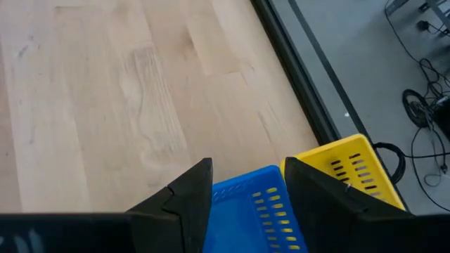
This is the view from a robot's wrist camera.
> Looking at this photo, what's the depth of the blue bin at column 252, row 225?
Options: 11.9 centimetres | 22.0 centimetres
22.0 centimetres
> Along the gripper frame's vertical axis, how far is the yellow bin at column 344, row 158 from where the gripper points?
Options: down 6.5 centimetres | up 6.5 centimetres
down 6.5 centimetres
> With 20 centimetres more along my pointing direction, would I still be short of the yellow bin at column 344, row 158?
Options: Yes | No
No
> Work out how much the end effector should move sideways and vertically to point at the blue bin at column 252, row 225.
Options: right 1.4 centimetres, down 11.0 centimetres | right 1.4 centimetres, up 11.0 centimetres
right 1.4 centimetres, down 11.0 centimetres
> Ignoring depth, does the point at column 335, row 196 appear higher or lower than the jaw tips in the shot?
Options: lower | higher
lower
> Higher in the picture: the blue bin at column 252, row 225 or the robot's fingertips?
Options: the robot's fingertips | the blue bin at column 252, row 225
the robot's fingertips
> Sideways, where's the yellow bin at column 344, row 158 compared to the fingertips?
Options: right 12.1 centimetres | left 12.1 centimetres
right 12.1 centimetres
